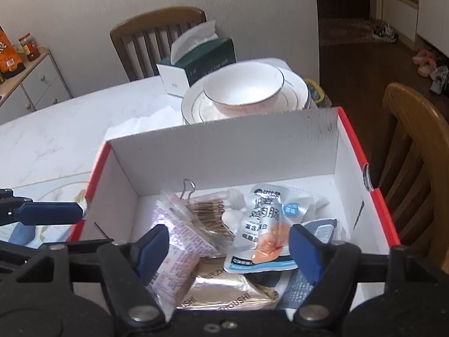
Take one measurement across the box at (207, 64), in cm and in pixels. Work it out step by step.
Physical size ≈ 16.0 cm
Endpoints: (162, 81), (234, 54)
Size in the image = √((234 − 162)² + (81 − 54)²) = 77 px
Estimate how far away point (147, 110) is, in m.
0.561
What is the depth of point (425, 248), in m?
0.340
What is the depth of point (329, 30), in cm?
245.6
